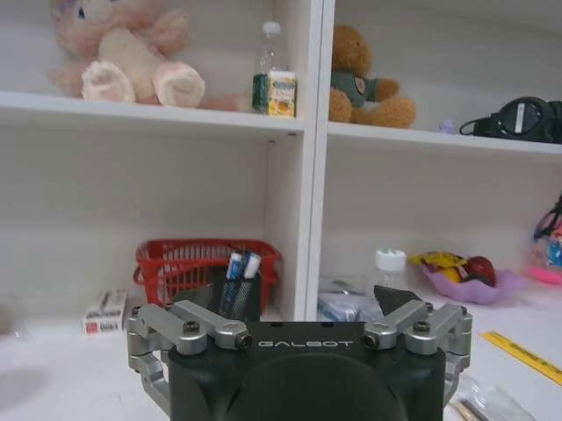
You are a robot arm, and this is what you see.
Prompt: Which is nearer to the camera, would you say: the surface at (x=375, y=101) or the surface at (x=473, y=376)?
Response: The surface at (x=473, y=376).

Prompt: Can you see whether the surface at (x=34, y=376) or the surface at (x=338, y=245) is farther from the camera?
Response: The surface at (x=338, y=245).

Prompt: Give me the direct distance from the surface at (x=96, y=102) to the surface at (x=473, y=376). Report lengths in centimetres.
Response: 62.6 centimeters.

Prompt: Which sits in front relative to the camera, the surface at (x=96, y=102) or the surface at (x=325, y=301)?
Response: The surface at (x=96, y=102).

Prompt: what depth is the surface at (x=270, y=201) at
Report lengths in centimetres.
Response: 72.6 centimeters.

